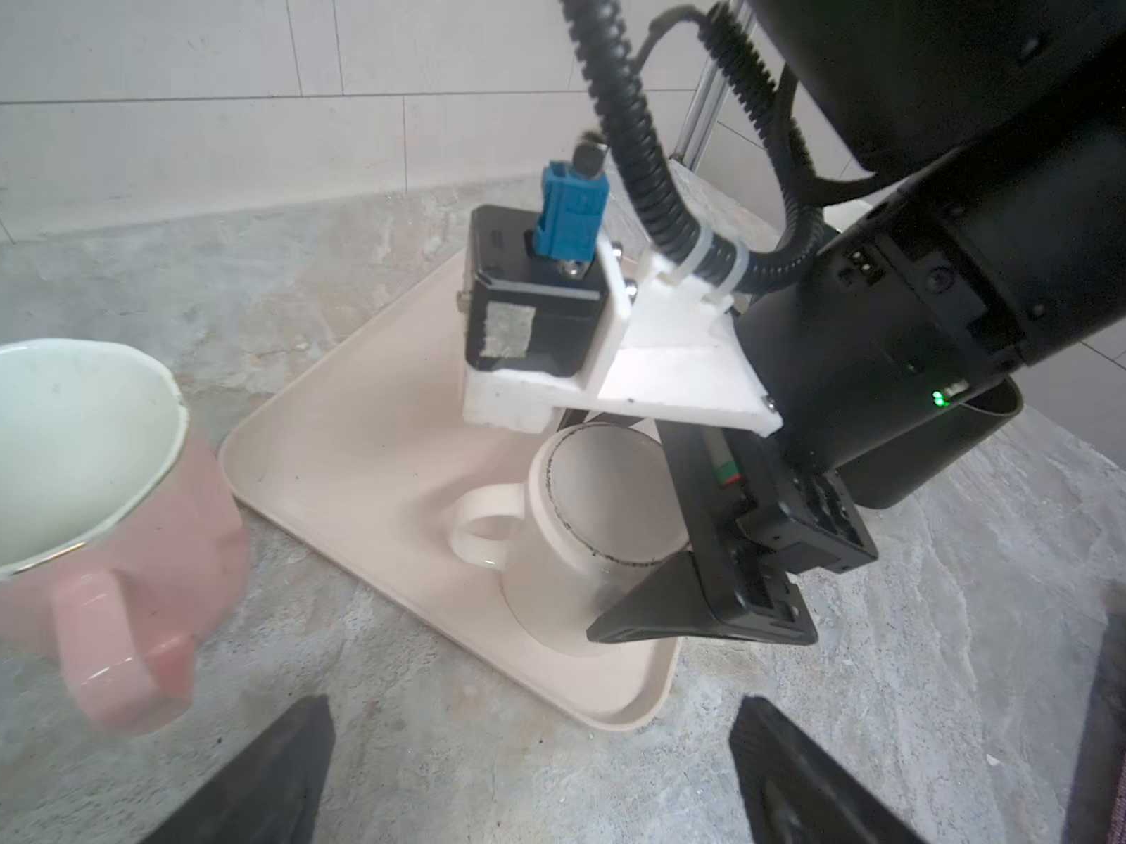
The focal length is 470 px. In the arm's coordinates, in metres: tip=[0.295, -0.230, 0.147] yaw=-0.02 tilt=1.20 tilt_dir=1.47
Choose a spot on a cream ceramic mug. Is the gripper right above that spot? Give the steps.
Cream ceramic mug: at (593, 505)
Spot straight below the gripper: (473, 803)
Error right in the image ≈ 0.034 m
Error up in the image ≈ 0.086 m
Image right, in the arm's axes = (cos(yaw), sin(yaw)) = (cos(-0.02), sin(-0.02)) = (1.000, -0.020)
Image up, in the arm's axes = (-sin(yaw), cos(yaw)) = (0.020, 1.000)
Move = error right · image right + error up · image up = 0.034 · (1.000, -0.020) + 0.086 · (0.020, 1.000) = (0.036, 0.085) m
Goal = tip + move = (0.295, -0.230) + (0.036, 0.085) = (0.331, -0.145) m
Distance to move = √(0.036² + 0.085²) = 0.092 m
Lined up (within 0.02 m)? 0.092 ≥ 0.02, so no
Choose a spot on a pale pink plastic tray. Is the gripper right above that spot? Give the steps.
Pale pink plastic tray: at (354, 458)
Spot straight below the gripper: (473, 803)
Error right in the image ≈ -0.085 m
Error up in the image ≈ 0.155 m
Image right, in the arm's axes = (cos(yaw), sin(yaw)) = (cos(-0.02), sin(-0.02)) = (1.000, -0.020)
Image up, in the arm's axes = (-sin(yaw), cos(yaw)) = (0.020, 1.000)
Move = error right · image right + error up · image up = -0.085 · (1.000, -0.020) + 0.155 · (0.020, 1.000) = (-0.082, 0.157) m
Goal = tip + move = (0.295, -0.230) + (-0.082, 0.157) = (0.213, -0.073) m
Distance to move = √((-0.082)² + 0.157²) = 0.177 m
Lined up (within 0.02 m)? 0.177 ≥ 0.02, so no
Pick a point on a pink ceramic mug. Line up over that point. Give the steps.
Pink ceramic mug: at (63, 499)
Spot straight below the gripper: (473, 803)
Error right in the image ≈ -0.173 m
Error up in the image ≈ 0.083 m
Image right, in the arm's axes = (cos(yaw), sin(yaw)) = (cos(-0.02), sin(-0.02)) = (1.000, -0.020)
Image up, in the arm's axes = (-sin(yaw), cos(yaw)) = (0.020, 1.000)
Move = error right · image right + error up · image up = -0.173 · (1.000, -0.020) + 0.083 · (0.020, 1.000) = (-0.171, 0.086) m
Goal = tip + move = (0.295, -0.230) + (-0.171, 0.086) = (0.124, -0.144) m
Distance to move = √((-0.171)² + 0.086²) = 0.191 m
Lined up to begin with (within 0.02 m)? 0.191 ≥ 0.02, so no
